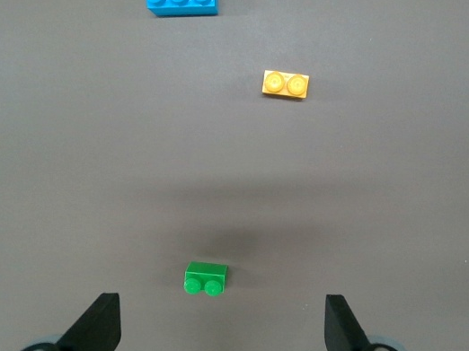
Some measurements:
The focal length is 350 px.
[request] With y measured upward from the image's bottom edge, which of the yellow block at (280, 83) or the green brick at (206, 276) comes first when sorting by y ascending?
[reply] The green brick.
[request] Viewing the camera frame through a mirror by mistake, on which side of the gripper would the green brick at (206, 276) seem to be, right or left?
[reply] Right.
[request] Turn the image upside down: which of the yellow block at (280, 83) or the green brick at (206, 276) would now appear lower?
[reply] The yellow block.
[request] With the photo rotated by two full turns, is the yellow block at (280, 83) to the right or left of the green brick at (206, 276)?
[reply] Right.
